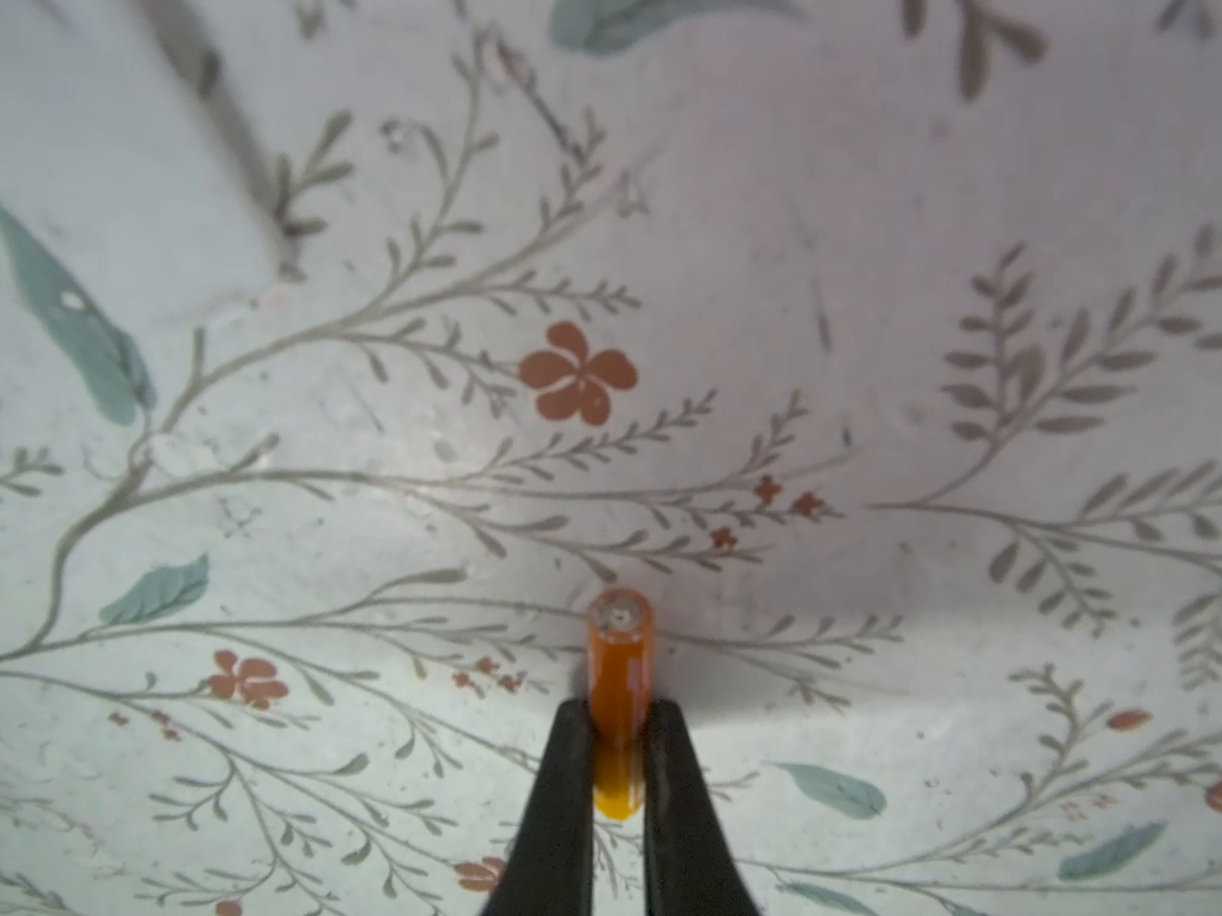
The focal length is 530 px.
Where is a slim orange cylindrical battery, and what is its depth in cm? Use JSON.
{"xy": [618, 619], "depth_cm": 8.5}
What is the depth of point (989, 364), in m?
0.067
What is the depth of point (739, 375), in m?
0.069
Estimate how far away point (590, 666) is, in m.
0.088
